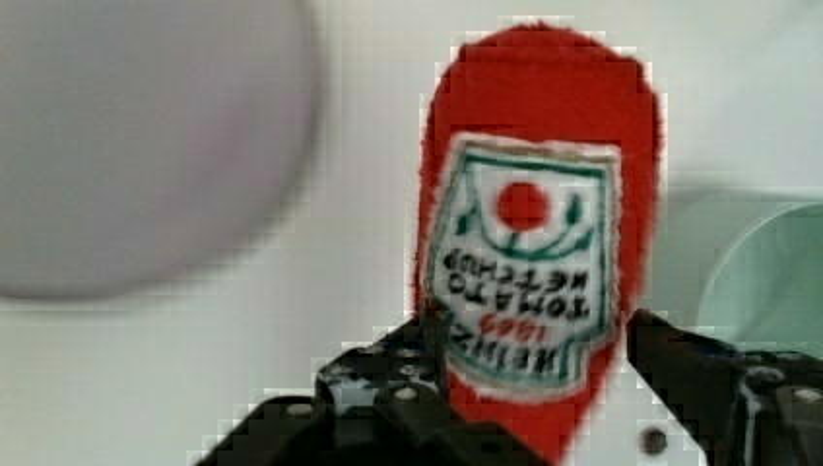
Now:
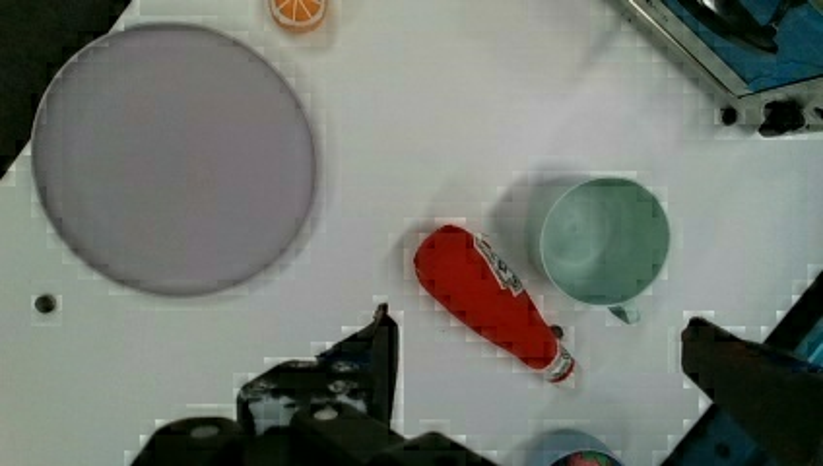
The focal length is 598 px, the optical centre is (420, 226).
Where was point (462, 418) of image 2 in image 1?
out of view
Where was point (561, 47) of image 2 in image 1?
out of view
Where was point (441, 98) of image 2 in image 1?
out of view
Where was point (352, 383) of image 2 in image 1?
on the gripper
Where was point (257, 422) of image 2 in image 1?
on the gripper
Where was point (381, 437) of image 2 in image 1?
on the gripper
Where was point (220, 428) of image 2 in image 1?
on the gripper
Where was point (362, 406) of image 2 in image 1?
on the gripper
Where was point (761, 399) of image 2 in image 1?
on the gripper
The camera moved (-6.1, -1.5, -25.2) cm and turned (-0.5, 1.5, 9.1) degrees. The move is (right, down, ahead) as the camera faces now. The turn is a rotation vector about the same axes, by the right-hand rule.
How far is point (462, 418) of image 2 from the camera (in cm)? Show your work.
Match in image 1: out of view, so can't triangulate
Estimated depth ≈ 56.2 cm
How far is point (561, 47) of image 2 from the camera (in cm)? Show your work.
Match in image 1: out of view, so can't triangulate
Estimated depth ≈ 56.4 cm
